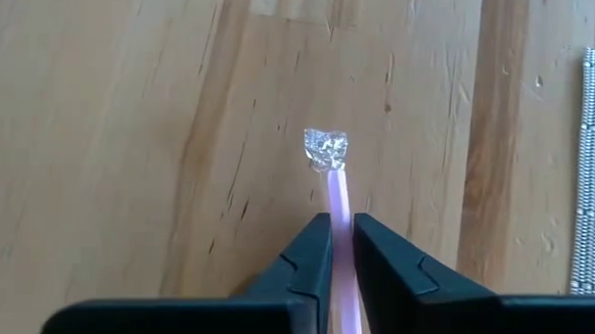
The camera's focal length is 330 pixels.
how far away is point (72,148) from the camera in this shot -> approximately 11.8 centimeters
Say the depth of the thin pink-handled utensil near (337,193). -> approximately 11.0 centimeters
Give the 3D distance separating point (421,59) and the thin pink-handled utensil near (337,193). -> approximately 6.1 centimeters
